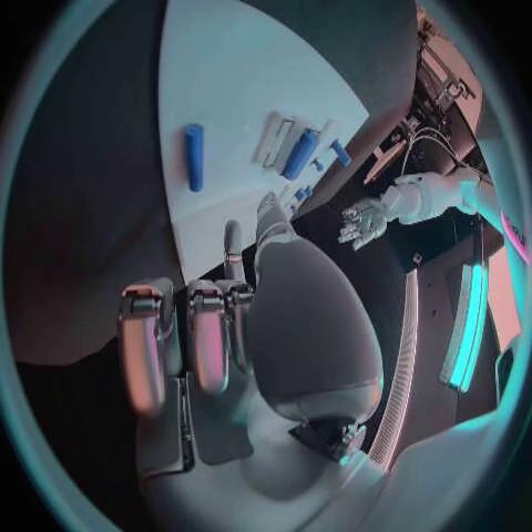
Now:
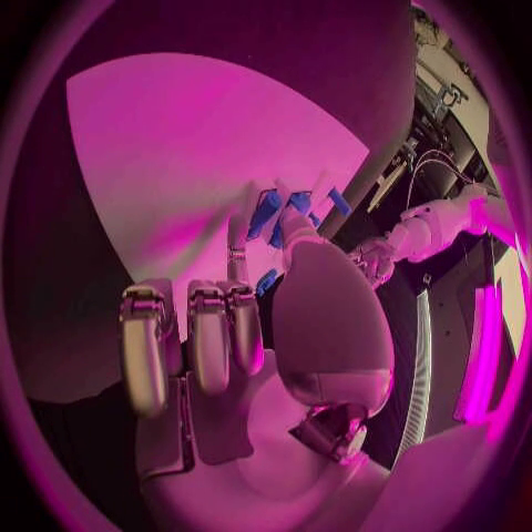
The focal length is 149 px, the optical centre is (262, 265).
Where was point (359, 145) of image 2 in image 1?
[361, 108]
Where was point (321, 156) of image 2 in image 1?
[329, 106]
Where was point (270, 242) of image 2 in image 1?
[283, 173]
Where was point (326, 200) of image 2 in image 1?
[330, 149]
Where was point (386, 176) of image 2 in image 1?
[384, 151]
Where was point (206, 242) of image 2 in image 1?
[230, 160]
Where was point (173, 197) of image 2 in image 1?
[216, 107]
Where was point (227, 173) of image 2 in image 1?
[259, 99]
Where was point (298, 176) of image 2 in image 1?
[309, 119]
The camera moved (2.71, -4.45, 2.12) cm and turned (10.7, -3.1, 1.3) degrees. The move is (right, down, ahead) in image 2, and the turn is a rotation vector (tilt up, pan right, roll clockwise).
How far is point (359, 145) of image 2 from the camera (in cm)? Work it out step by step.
Same point in image 1: (361, 108)
Lens distortion: too large to triangulate
Estimated depth ≈ 19.7 cm
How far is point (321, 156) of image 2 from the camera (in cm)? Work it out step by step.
Same point in image 1: (329, 106)
Lens distortion: too large to triangulate
Estimated depth ≈ 16.0 cm
